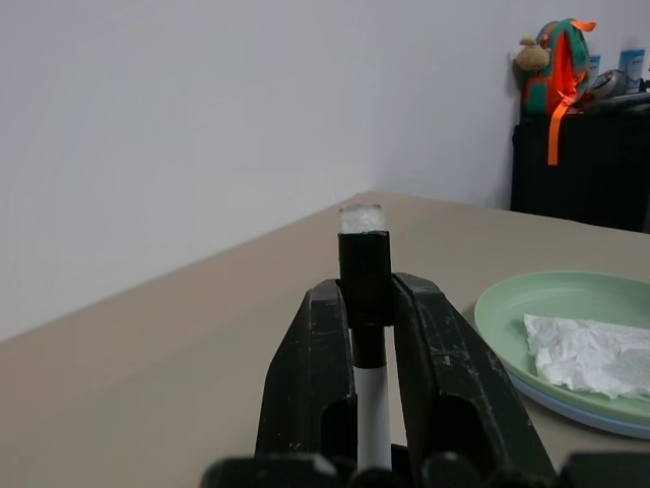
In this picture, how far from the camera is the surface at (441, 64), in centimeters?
roughly 87.3 cm
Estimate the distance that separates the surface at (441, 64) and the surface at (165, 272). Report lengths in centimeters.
roughly 71.6 cm
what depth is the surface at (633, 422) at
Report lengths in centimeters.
roughly 24.9 cm
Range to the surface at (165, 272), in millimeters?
roughly 566 mm
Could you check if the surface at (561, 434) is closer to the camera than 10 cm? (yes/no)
no
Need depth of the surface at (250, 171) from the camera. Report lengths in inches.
roughly 24.6 in
